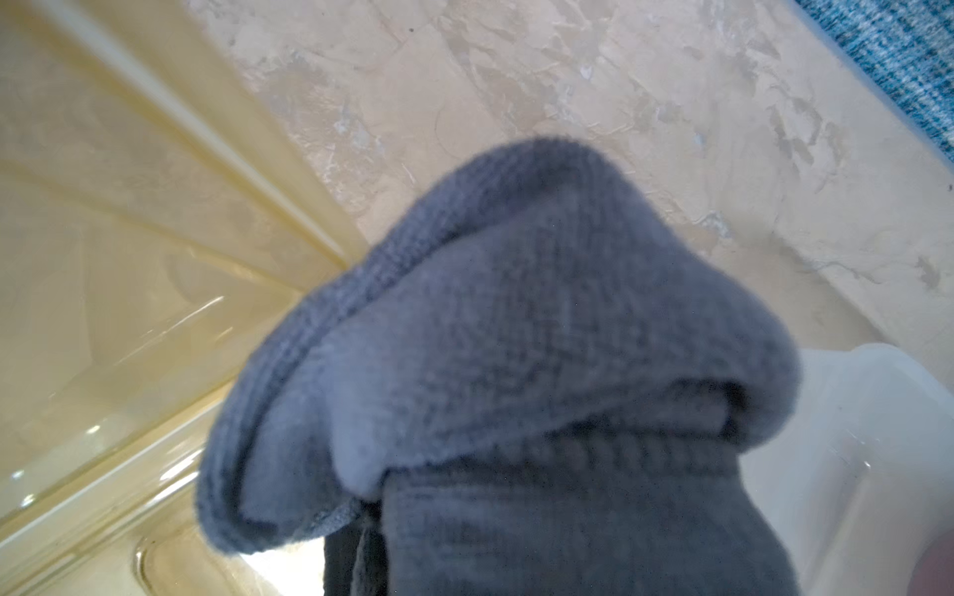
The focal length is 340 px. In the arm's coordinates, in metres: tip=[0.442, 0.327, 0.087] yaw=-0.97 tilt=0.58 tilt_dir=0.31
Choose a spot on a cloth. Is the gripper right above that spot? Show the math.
Cloth: at (859, 26)
Spot straight below the gripper: (447, 419)
Error right in the image ≈ 0.279 m
Error up in the image ≈ 0.236 m
Image right, in the arm's axes = (cos(yaw), sin(yaw)) = (cos(-0.97), sin(-0.97)) = (0.565, -0.825)
Image up, in the arm's axes = (-sin(yaw), cos(yaw)) = (0.825, 0.565)
Move = error right · image right + error up · image up = 0.279 · (0.565, -0.825) + 0.236 · (0.825, 0.565) = (0.352, -0.097) m
New position = tip + move = (0.442, 0.327) + (0.352, -0.097) = (0.794, 0.230) m
Length of the move = √(0.352² + (-0.097)²) = 0.365 m
Lined up (within 0.02 m)? 0.365 ≥ 0.02, so no
